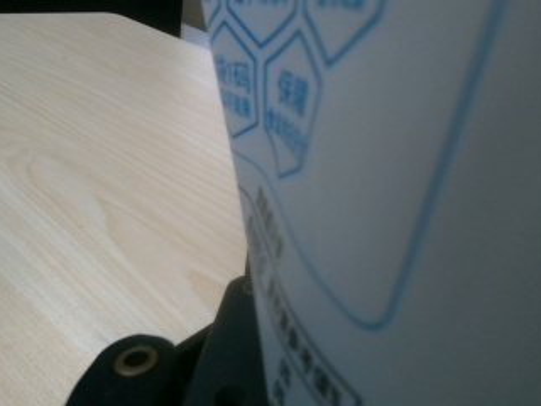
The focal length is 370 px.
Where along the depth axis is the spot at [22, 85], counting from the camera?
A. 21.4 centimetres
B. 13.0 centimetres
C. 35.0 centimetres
C
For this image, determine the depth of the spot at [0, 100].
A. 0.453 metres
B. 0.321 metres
B
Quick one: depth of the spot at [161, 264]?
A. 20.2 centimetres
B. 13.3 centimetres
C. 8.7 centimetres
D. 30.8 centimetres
A
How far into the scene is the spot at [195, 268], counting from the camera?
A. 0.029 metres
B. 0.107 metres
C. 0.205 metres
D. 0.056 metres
C
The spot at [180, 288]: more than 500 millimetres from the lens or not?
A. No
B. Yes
A
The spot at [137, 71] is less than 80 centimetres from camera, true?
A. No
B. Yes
B
